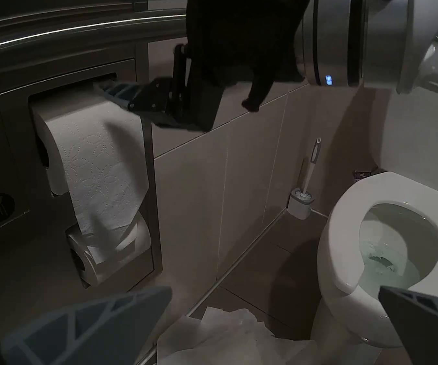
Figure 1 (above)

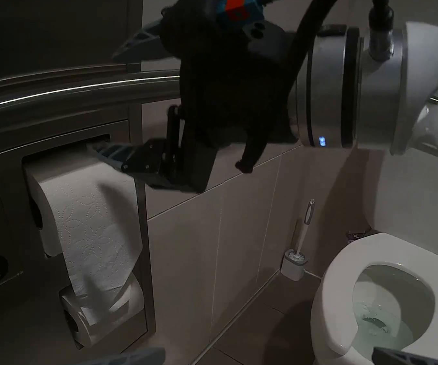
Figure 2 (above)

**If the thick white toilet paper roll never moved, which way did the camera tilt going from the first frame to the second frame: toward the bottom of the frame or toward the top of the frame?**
toward the top of the frame

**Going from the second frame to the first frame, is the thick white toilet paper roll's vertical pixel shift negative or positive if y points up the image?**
positive

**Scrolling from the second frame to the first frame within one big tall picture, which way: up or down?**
down

